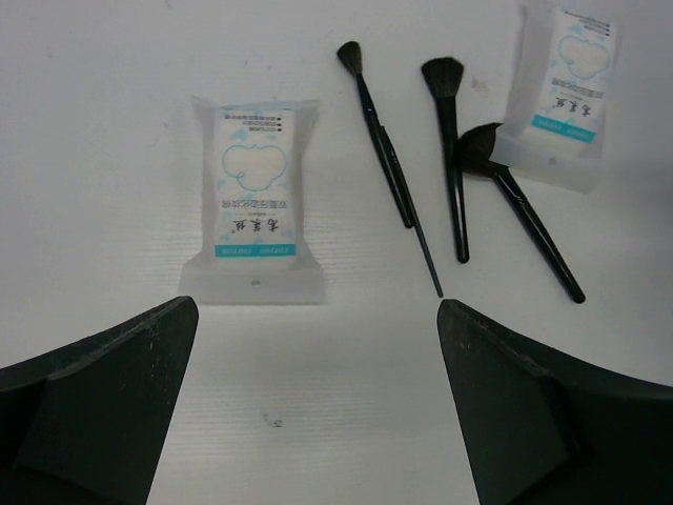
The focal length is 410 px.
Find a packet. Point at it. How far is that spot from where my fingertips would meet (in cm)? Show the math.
Where the fingertips would meet: pixel (317, 306), depth ≈ 14.9 cm
Packet: pixel (550, 134), depth ≈ 35.8 cm
Ahead = object depth - fingertip depth = 35.8 - 14.9 = 20.9 cm
Right of the fingertips ≈ 19.7 cm
Down from the fingertips ≈ -12.7 cm
Total distance = √(ahead² + right² + down²) = √(20.9² + 19.7² + (-12.7)²) = 31.4 cm
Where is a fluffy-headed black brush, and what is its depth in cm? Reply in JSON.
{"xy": [475, 144], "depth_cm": 36.1}
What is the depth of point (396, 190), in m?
0.36
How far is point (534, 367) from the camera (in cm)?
8.4
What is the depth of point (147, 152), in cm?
34.5
